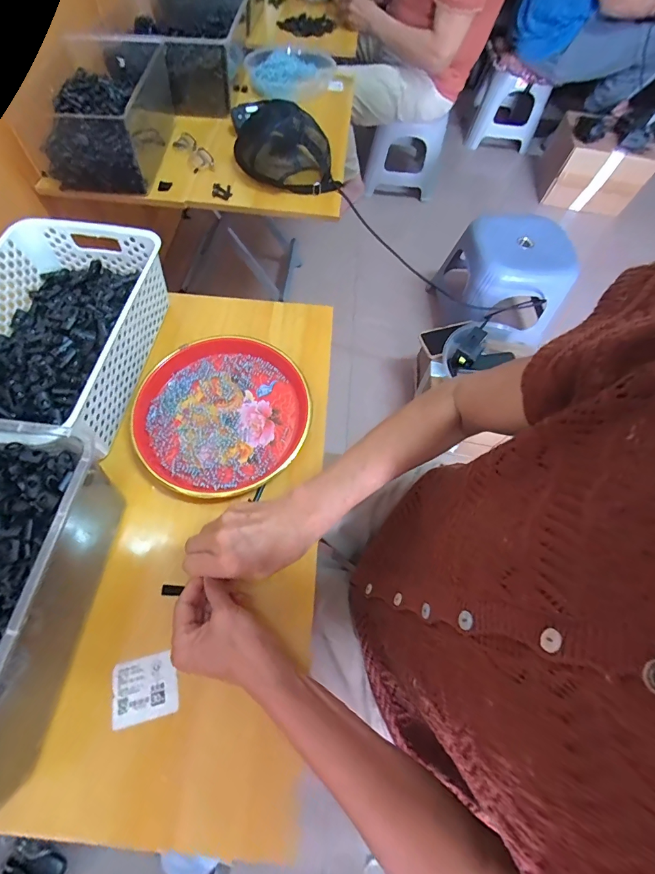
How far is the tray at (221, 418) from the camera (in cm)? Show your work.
Edges: (131, 418), (310, 418)
True size ≈ 23.2 cm
Apparent size = 310 - 131 = 179 px
Focal length ≈ 370 px
Distance from the camera = focal length * true size / apparent size = 370 * 23.2 / 179 = 48.0 cm
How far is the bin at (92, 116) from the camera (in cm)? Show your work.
Edges: (11, 113), (174, 113)
True size ≈ 32.0 cm
Apparent size = 174 - 11 = 163 px
Distance from the camera = focal length * true size / apparent size = 370 * 32.0 / 163 = 72.6 cm
